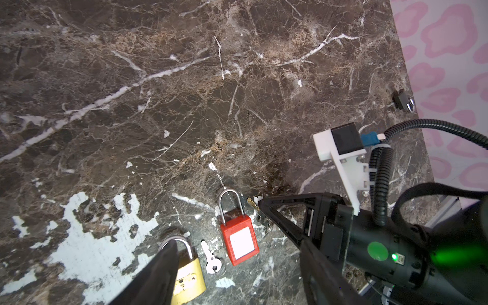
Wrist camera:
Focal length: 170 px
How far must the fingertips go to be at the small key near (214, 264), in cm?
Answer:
It measures 15.7 centimetres.
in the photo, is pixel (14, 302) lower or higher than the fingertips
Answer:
In the photo, pixel (14, 302) appears lower than the fingertips.
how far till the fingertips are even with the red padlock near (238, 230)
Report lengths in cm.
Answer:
Around 9.0 centimetres to go.
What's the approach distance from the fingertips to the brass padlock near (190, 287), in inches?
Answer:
Approximately 2.0 inches.
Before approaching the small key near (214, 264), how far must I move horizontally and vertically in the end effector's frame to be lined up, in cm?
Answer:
The in-plane displacement from the gripper axis to the small key near (214, 264) amounts to 2.8 centimetres to the left and 13.4 centimetres down.
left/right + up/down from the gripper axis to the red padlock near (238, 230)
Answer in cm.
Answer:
In the tool frame, pointing the fingers straight at the red padlock near (238, 230) calls for a shift of 0.3 centimetres to the right and 9.1 centimetres down.
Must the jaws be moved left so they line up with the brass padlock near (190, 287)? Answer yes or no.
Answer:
Yes
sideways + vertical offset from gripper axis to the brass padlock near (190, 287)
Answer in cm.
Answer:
Move the gripper 5.2 centimetres to the left and 13.1 centimetres down.
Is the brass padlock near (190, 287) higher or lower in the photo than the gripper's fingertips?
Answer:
The brass padlock near (190, 287) is lower in the photo.
